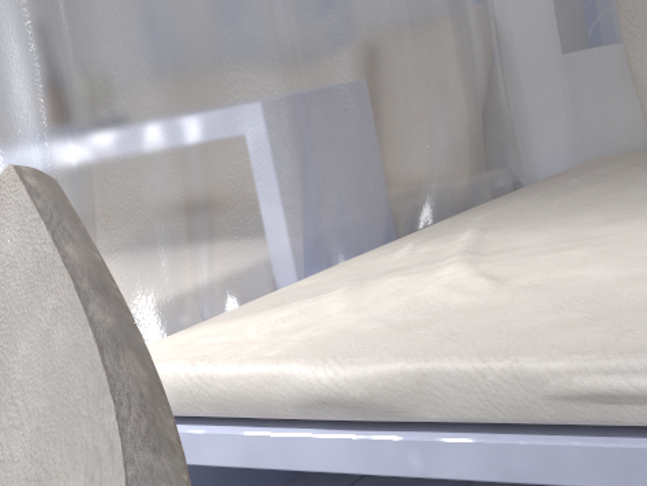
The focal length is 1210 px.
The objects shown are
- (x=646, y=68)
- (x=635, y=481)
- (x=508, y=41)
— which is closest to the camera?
(x=635, y=481)

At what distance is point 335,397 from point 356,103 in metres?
1.31

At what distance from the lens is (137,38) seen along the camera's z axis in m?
2.25

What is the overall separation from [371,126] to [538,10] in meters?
0.93

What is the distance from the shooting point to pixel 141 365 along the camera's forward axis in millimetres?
848

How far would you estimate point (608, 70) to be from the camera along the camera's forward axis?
3438 mm

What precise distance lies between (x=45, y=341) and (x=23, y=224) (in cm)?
13

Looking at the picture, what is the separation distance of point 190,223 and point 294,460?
724 mm

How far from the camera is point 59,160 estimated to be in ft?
6.72

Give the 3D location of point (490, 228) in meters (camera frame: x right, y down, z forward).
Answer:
(0.34, -0.03, 2.47)

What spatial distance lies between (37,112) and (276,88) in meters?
0.63

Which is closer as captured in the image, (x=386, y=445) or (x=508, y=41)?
(x=386, y=445)

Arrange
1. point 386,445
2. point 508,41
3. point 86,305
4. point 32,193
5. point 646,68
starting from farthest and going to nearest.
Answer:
point 508,41 → point 646,68 → point 386,445 → point 32,193 → point 86,305

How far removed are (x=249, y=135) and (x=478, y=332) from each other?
1002 millimetres

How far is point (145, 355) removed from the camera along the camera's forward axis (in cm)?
87

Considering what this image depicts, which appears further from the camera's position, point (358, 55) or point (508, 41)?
point (508, 41)

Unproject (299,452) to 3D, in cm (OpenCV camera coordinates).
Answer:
(-3, 29, 169)

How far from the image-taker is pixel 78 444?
82 cm

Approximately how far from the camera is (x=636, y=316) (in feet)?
5.13

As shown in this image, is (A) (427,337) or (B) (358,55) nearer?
(A) (427,337)

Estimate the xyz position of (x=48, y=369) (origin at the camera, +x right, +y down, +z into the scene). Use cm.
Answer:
(-21, 9, 90)

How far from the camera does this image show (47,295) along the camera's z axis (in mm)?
936

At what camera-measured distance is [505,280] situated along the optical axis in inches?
75.1
